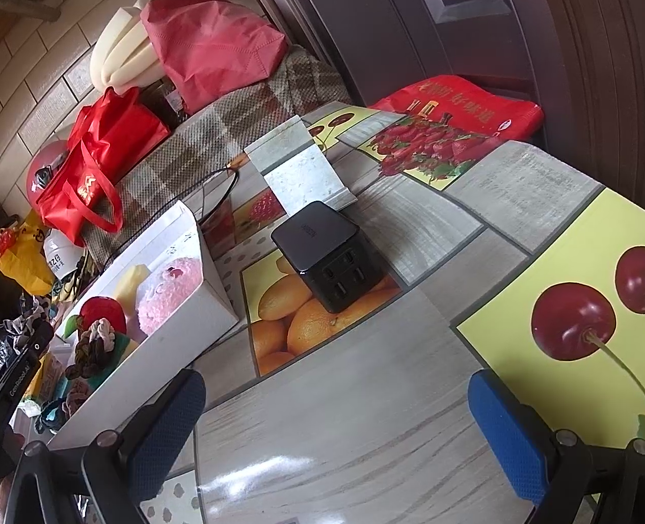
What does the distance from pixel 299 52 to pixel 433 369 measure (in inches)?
25.35

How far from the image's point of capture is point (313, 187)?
271mm

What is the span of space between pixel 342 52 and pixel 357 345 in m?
0.641

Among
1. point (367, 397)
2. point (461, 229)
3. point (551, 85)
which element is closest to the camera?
point (367, 397)

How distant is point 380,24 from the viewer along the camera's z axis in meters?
0.539

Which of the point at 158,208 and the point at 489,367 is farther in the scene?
the point at 158,208

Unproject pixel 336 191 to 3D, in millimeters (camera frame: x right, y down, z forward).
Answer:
(11, -61, 266)

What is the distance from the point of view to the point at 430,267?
0.542 feet

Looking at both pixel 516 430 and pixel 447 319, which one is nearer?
pixel 516 430

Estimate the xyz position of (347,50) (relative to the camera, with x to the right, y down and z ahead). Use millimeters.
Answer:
(47, -456, 563)

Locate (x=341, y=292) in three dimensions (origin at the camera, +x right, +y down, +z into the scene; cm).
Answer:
(1.1, 1.7, 17.4)

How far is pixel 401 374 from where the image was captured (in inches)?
5.13

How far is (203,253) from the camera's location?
0.237m

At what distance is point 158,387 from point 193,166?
0.558 meters

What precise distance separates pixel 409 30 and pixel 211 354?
0.730 meters

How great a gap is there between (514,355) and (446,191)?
12.3 centimetres

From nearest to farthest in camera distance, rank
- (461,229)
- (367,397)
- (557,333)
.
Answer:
(557,333), (367,397), (461,229)

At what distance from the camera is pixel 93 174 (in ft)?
1.764

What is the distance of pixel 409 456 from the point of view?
10.1 centimetres

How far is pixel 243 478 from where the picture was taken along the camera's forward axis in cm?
12.5

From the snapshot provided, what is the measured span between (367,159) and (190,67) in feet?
1.628

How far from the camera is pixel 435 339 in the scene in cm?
13.4

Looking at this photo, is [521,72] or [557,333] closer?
[557,333]
